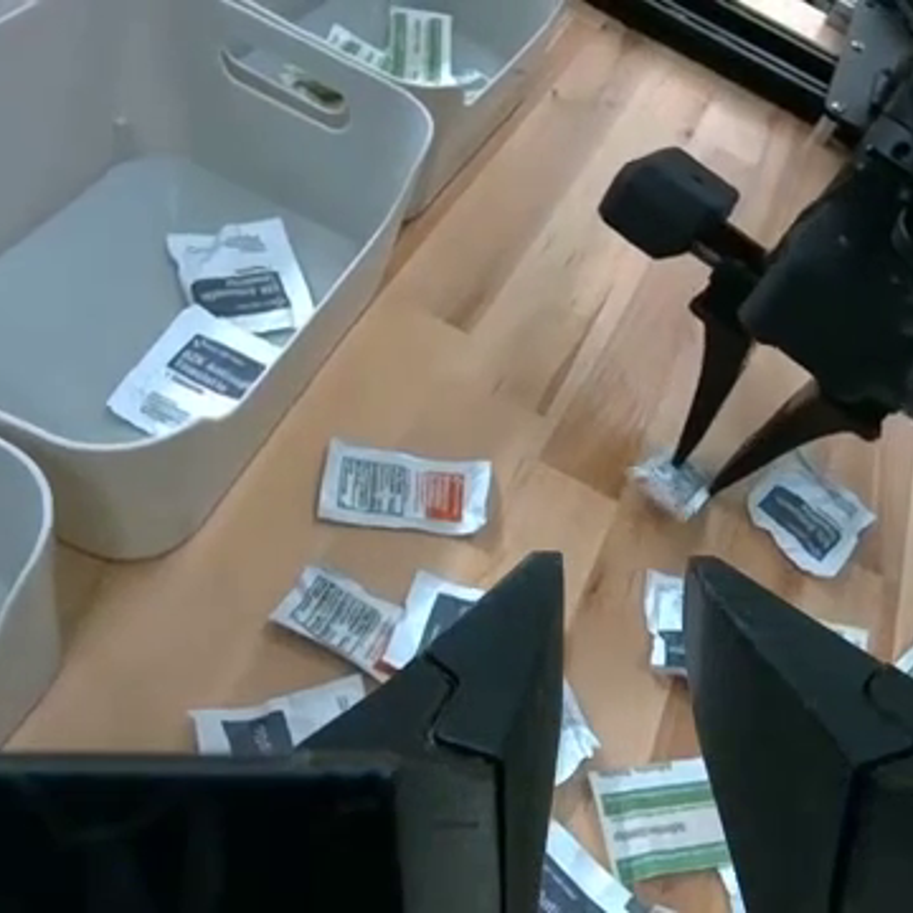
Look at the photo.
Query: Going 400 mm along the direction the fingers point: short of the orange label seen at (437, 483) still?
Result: nope
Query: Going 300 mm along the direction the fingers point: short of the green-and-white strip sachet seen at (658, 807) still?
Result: nope
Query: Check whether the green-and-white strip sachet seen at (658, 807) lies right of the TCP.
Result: yep
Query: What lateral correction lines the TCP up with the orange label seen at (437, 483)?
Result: left by 5.8 cm
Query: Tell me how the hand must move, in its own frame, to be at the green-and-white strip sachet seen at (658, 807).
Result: right by 2.3 cm, down by 14.8 cm and forward by 12.3 cm
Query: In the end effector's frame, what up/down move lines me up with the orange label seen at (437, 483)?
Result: down by 6.1 cm
